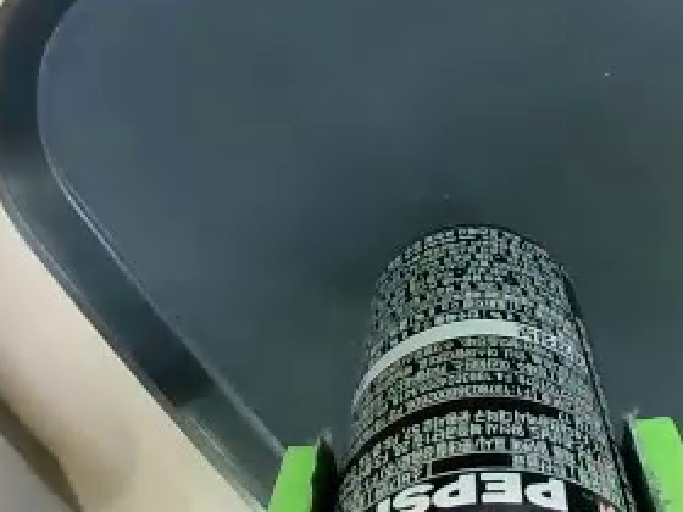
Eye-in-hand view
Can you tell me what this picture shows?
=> A dark can-like item covered in small pale print is at the bottom between two bright green gripper tips, over a dark, smooth surface with a raised rim and a pale area beyond it.
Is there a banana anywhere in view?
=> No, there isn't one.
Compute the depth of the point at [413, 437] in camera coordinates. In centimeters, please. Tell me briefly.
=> 13.4 cm or so.
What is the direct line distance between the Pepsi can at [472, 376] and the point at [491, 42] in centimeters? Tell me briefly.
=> approx 11.1 cm
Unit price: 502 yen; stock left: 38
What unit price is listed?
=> 502 yen
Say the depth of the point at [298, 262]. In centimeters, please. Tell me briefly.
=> About 25.8 cm from the camera.
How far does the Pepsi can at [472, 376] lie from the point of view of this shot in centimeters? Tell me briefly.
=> 14.6 cm.
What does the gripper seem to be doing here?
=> It seems to be gripping or about to grip a printed drink container.
